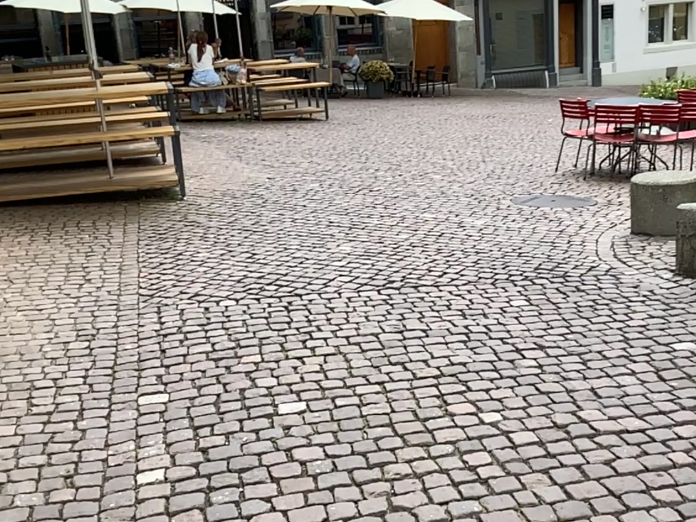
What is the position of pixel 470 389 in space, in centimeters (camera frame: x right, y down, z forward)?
(47, 50, 399)

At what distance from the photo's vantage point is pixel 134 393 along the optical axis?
13.7 feet

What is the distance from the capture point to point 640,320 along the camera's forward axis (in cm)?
479

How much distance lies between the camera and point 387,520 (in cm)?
297

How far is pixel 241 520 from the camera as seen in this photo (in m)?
3.06

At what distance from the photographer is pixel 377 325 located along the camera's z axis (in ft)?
16.0

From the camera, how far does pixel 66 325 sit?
5110mm

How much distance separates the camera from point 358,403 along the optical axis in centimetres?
391

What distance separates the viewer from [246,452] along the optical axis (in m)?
3.54

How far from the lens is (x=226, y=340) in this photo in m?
4.77
